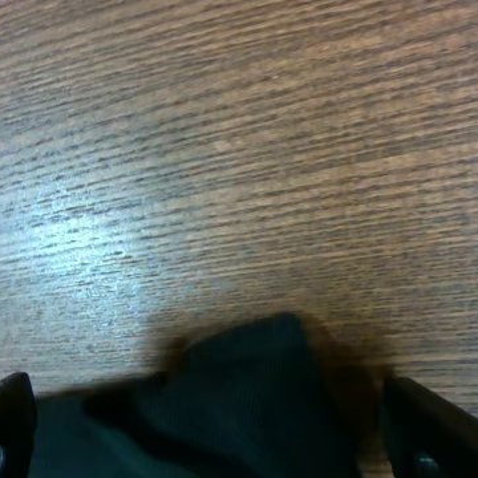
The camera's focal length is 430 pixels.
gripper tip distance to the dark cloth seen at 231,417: 13 millimeters
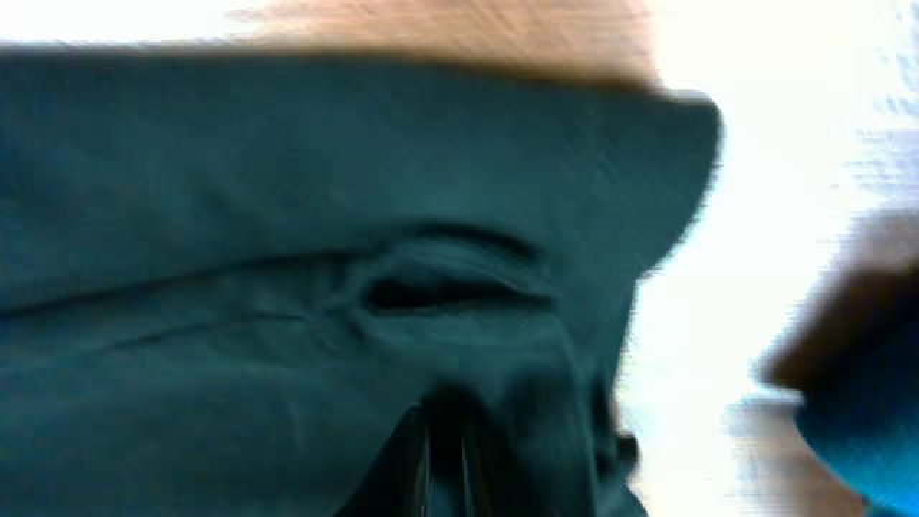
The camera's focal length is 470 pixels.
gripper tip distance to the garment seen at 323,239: 46 millimeters
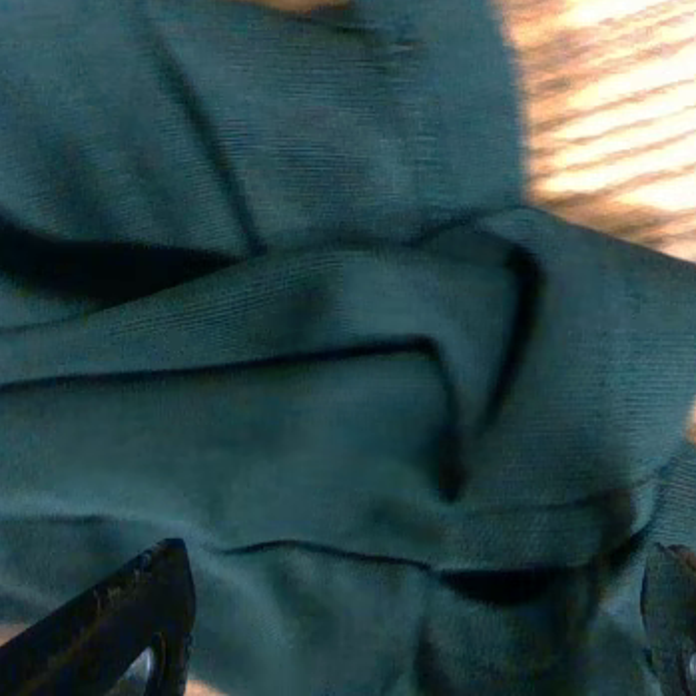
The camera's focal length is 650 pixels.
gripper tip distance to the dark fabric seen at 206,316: 61 millimeters
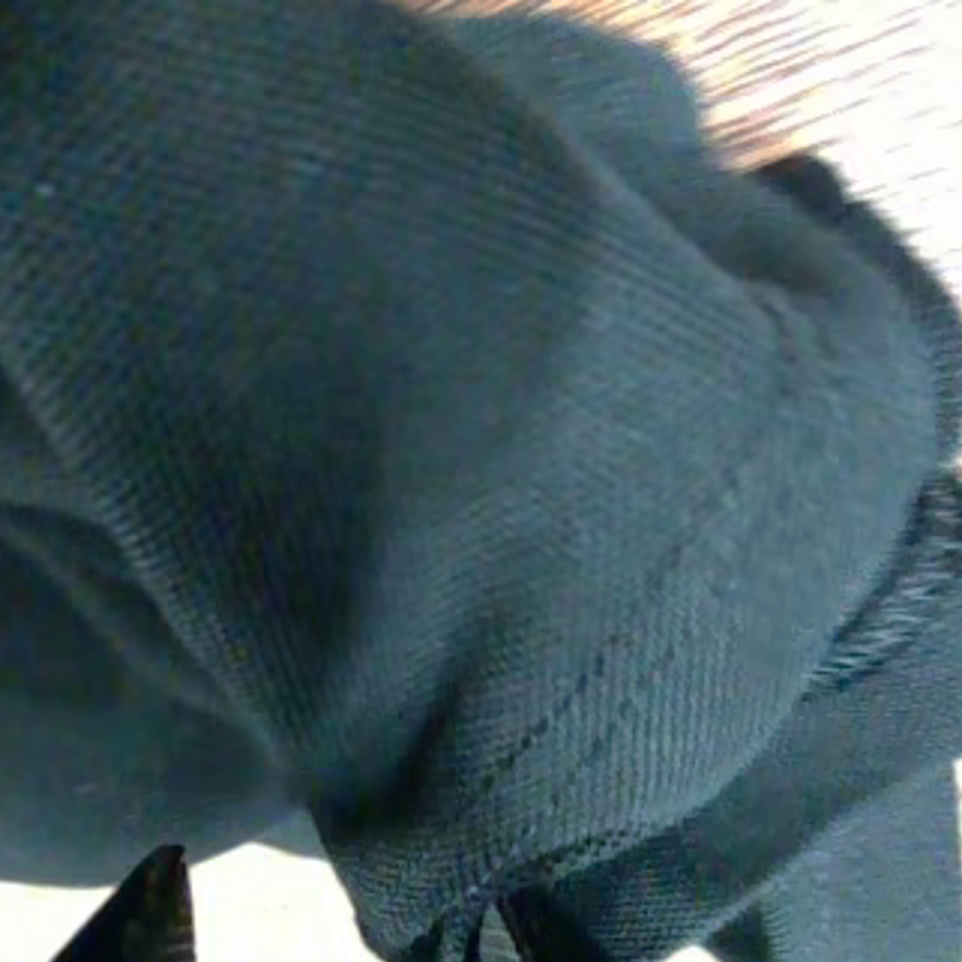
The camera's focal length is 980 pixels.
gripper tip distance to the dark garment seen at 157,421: 51 millimeters
